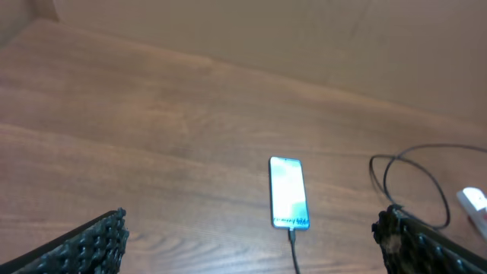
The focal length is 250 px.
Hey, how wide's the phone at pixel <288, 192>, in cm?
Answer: 7.5 cm
